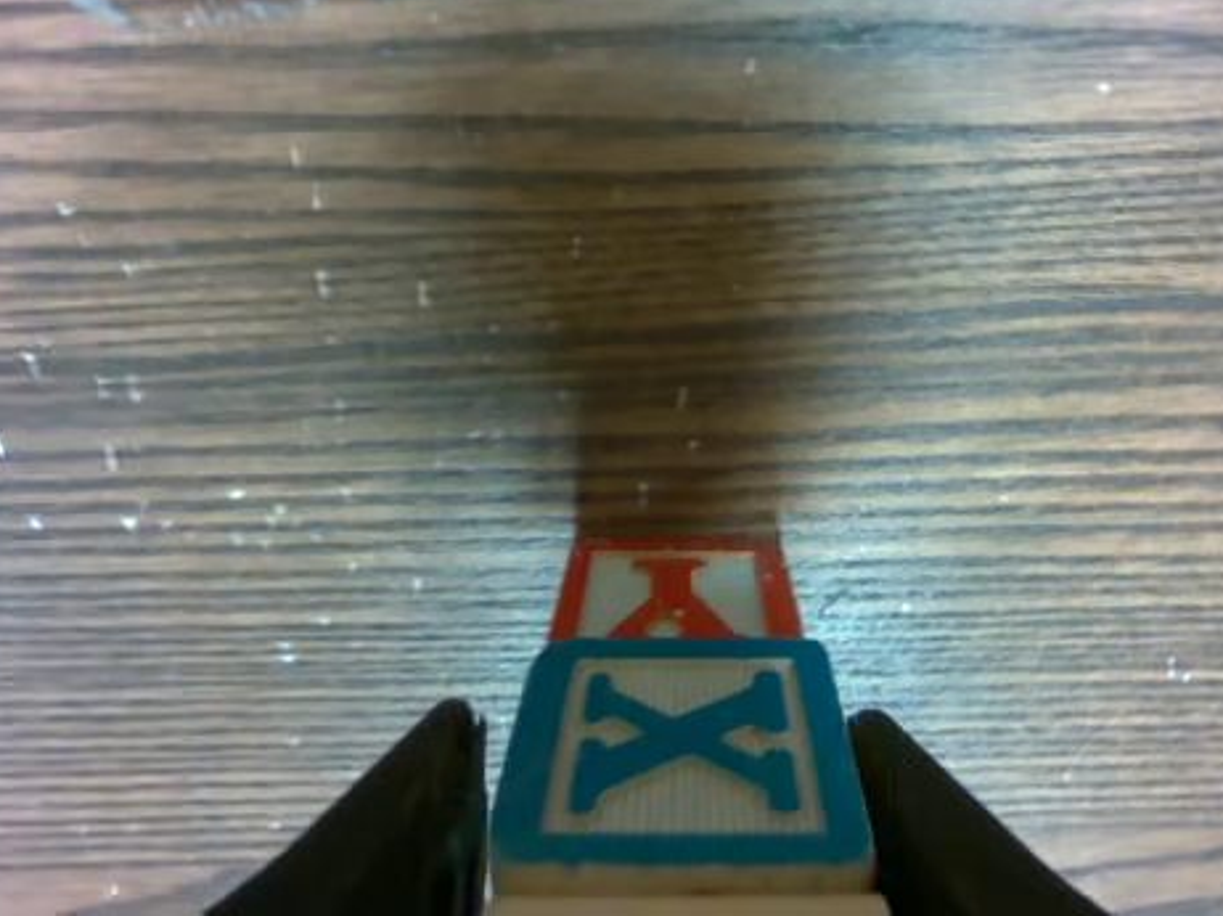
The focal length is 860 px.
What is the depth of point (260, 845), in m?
0.145
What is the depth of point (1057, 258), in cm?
10.7
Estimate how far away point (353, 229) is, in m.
0.107
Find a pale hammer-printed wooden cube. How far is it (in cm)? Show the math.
Pixel: (681, 787)
Opposite edges: (503, 769), (852, 765)
Size in the image = √((852 − 503)² + (769 − 765)²) = 349 px
Physical size ≈ 2.9 cm
Distance from the camera = focal length × physical size ÷ size in the image = 860 × 2.9 ÷ 349 = 7.1 cm
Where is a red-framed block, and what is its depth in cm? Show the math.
Pixel: (647, 586)
Opposite edges: (561, 589), (789, 586)
Size in the image = √((789 − 561)² + (589 − 586)²) = 228 px
Physical size ≈ 2.9 cm
Distance from the camera = focal length × physical size ÷ size in the image = 860 × 2.9 ÷ 228 = 10.9 cm
